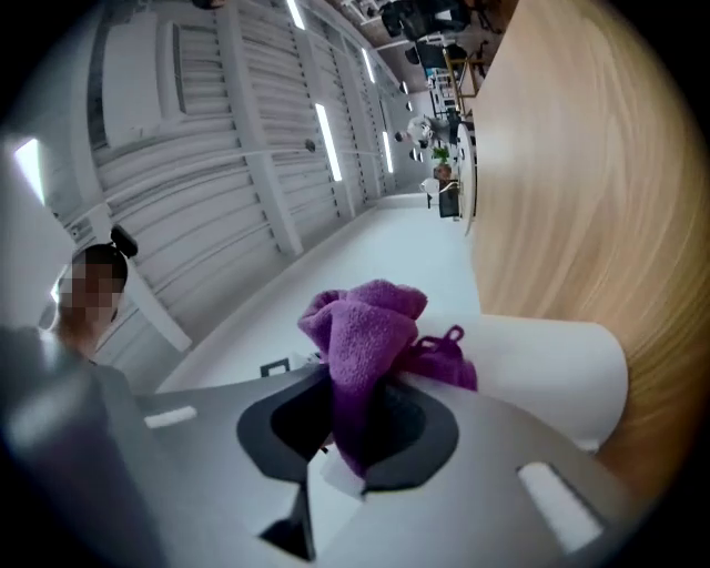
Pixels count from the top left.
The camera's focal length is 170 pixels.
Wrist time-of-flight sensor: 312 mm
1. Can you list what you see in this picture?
I can see a purple cloth, a gripper, a smooth white rounded object, a wood-grain surface, a person with a blurred face, chairs, a plant and ceiling lights.
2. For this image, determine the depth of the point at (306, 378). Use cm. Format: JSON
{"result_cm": 7.2}
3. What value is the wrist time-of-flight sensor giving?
It reads 312 mm.
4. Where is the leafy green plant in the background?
The plant is on the white table in the background.
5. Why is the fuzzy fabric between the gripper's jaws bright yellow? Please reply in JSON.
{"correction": "The fabric between the jaws is purple, not bright yellow."}
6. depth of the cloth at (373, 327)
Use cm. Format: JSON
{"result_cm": 7.9}
